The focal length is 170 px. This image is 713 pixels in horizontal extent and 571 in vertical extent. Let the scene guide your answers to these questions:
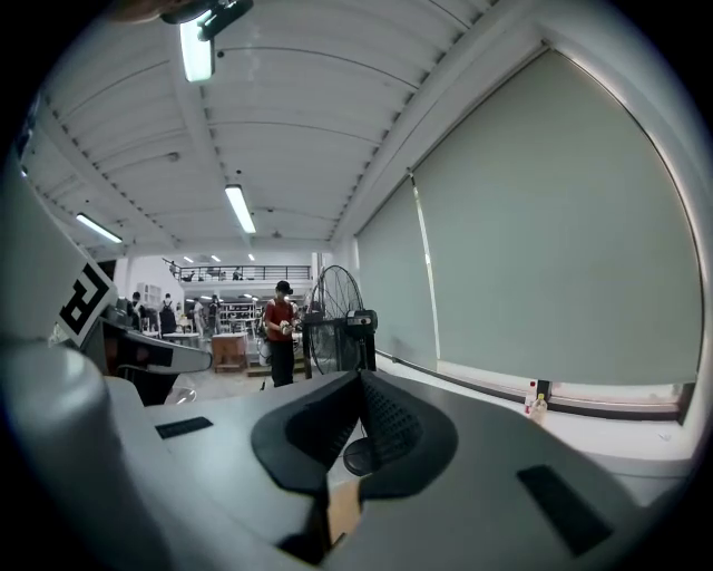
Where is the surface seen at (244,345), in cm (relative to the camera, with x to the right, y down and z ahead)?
(-283.0, 146.1, 360.5)

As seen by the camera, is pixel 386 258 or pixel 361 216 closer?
pixel 386 258

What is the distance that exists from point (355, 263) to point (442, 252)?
223.4cm

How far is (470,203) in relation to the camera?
1.223 metres

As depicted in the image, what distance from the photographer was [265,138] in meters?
1.495

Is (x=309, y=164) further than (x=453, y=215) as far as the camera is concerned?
Yes

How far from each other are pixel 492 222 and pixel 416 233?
36.43 inches

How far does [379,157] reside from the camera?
6.327 ft

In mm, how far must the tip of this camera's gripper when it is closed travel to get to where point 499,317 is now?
1445

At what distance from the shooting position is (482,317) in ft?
3.904

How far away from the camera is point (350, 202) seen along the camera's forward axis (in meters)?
2.939

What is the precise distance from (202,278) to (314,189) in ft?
13.038

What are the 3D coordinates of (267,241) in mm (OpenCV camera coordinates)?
(-2221, -1089, 3775)

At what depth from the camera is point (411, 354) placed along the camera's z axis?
80.69 inches

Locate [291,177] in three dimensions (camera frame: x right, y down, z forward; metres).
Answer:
(-1.033, -1.652, 2.231)

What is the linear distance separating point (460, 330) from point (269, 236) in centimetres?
427.8

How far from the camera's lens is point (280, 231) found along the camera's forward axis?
3679mm

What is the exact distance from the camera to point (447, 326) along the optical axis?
5.061ft

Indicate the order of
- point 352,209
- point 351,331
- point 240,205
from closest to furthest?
point 351,331
point 240,205
point 352,209

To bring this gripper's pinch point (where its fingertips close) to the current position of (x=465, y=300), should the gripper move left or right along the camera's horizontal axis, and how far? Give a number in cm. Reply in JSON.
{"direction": "right", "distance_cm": 94.5}

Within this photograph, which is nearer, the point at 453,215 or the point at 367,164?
the point at 453,215

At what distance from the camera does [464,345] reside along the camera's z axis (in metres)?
1.355

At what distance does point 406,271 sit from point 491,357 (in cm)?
136.1

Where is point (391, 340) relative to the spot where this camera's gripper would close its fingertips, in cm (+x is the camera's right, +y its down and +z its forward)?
(50.2, 77.7, 237.6)

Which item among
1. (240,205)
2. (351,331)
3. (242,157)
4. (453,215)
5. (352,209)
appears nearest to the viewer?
(351,331)

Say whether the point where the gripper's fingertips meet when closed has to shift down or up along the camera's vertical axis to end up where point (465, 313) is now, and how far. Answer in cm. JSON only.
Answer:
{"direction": "down", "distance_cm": 19.5}

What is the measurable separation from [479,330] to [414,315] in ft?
2.749
